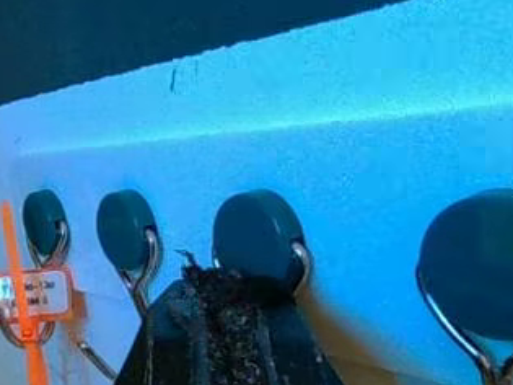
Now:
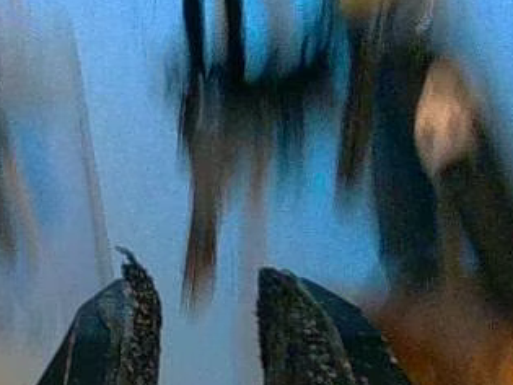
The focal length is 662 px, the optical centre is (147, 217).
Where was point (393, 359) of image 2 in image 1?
on the gripper
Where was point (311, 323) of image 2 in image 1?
on the gripper
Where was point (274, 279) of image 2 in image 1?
on the gripper
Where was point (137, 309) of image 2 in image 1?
on the gripper
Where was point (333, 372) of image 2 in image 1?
on the gripper
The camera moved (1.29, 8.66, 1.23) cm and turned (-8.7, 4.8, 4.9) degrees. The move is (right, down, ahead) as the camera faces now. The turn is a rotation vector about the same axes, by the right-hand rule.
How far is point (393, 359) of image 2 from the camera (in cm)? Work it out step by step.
Match in image 1: it moves with the camera, so can't triangulate
Depth by eye ≈ 8.3 cm
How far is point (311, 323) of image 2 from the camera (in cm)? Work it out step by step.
Match in image 1: it moves with the camera, so can't triangulate
Depth by eye ≈ 8.9 cm
